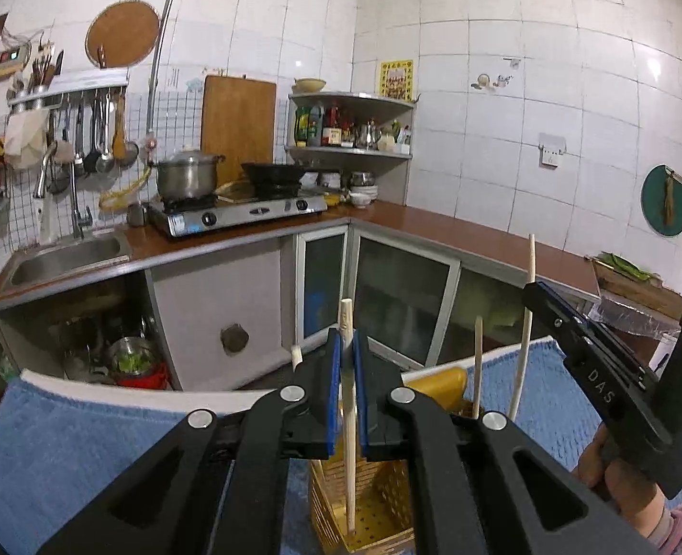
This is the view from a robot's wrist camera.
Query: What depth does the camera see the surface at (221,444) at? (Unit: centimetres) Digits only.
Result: 6.5
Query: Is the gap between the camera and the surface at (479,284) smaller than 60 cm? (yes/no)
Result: No.
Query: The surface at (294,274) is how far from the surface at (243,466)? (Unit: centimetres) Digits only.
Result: 119.0
